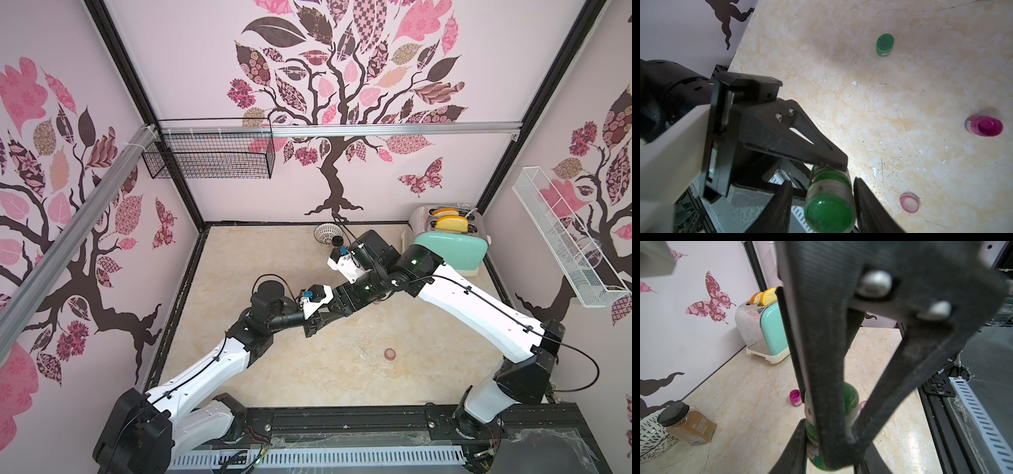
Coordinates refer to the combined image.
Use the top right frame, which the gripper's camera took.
The lateral shift required before the jaws line up with the green jar near 830,193 is 0.4 centimeters to the right.
In the left-right direction, the green cap near 885,41 is displaced from the claw by 12.8 centimeters to the right.
In the pointing direction, the distance still to close between the jaws and the green cap near 885,41 is 24.1 centimeters.
In the wrist view, the vertical jog that puts the tool tip in line with the green cap near 885,41 is 8.9 centimeters up.
From the look of it, the green jar near 830,193 is 7.7 centimeters from the camera.
